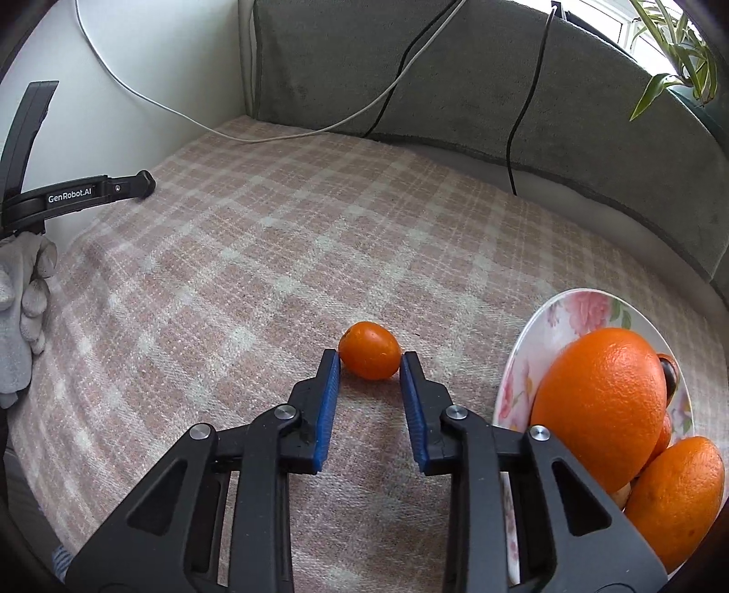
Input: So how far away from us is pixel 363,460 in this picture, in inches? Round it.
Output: 4
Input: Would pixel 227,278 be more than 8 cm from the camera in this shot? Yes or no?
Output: yes
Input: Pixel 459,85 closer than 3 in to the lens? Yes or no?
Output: no
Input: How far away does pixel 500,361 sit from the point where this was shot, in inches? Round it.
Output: 5
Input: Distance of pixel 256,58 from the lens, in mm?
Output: 258
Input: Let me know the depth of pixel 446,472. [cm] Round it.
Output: 6
